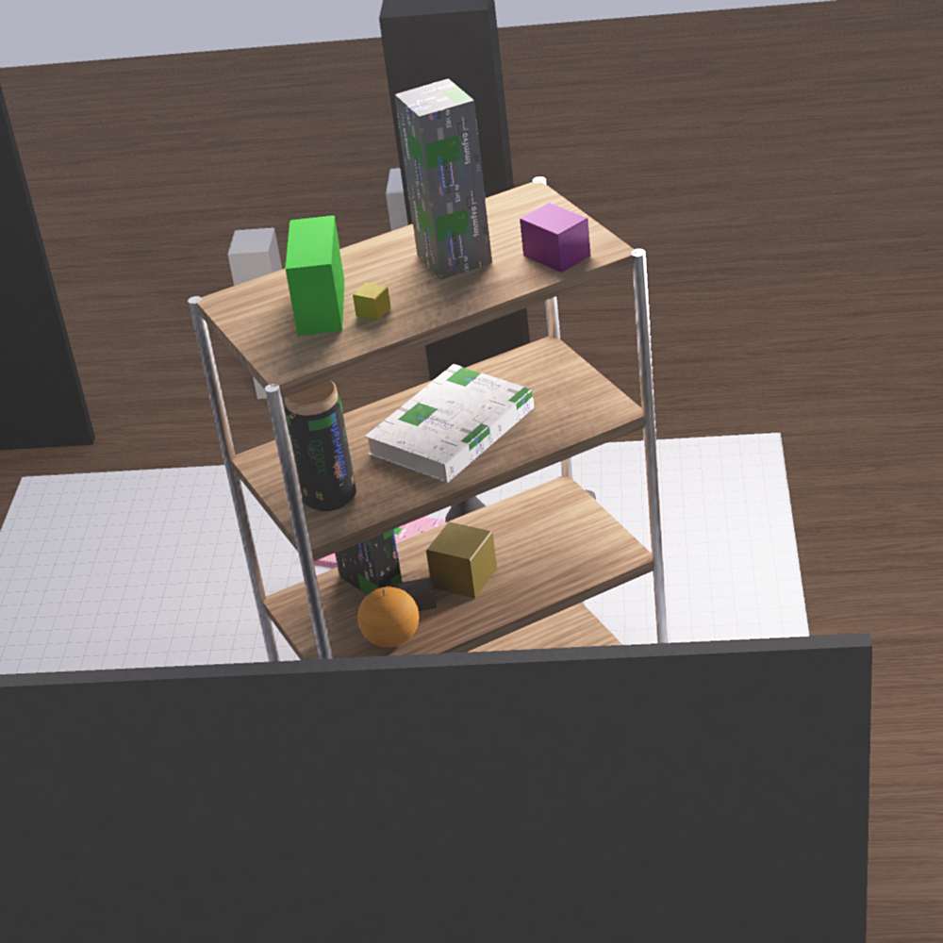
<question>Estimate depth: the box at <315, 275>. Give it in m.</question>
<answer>2.10 metres</answer>
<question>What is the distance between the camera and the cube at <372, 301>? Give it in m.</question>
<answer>2.13 metres</answer>
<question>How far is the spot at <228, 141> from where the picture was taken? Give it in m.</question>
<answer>6.38 metres</answer>
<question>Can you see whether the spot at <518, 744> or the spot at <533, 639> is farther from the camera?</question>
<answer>The spot at <533, 639></answer>
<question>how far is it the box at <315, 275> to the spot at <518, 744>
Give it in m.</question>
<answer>0.55 metres</answer>
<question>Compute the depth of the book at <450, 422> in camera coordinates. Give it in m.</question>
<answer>2.32 metres</answer>
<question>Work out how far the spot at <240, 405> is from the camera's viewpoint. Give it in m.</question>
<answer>5.06 metres</answer>
